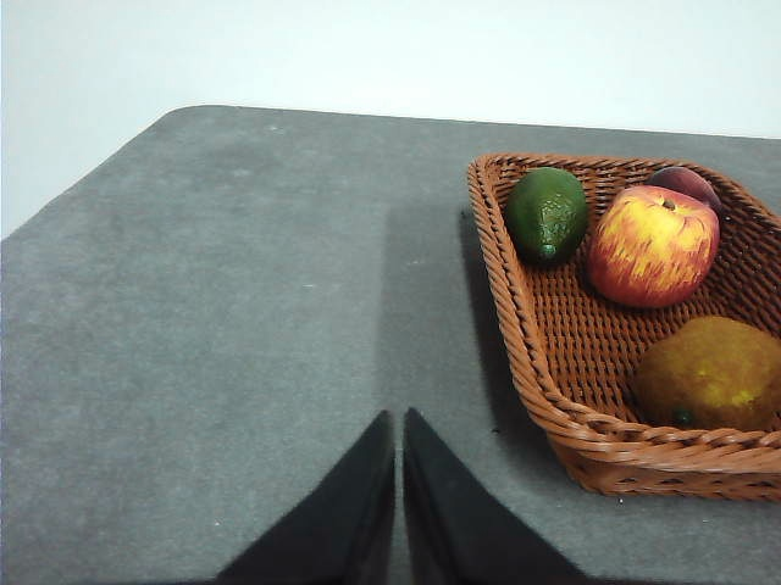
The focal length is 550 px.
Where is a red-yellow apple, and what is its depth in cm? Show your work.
Location: (653, 243)
Edge pixels: (625, 305), (678, 192)
Size in the image = √((678 - 625)² + (305 - 192)²) = 125 px
True size ≈ 7.6 cm
Distance = focal length · true size / size in the image = 550 · 7.6 / 125 = 33.4 cm
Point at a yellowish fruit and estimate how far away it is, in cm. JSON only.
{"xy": [708, 371], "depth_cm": 24.0}
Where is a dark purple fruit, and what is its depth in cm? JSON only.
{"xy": [686, 183], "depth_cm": 36.7}
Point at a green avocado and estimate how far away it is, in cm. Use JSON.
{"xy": [547, 213], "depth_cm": 35.8}
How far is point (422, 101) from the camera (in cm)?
68.7
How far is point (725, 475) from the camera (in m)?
0.219
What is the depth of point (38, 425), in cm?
25.7
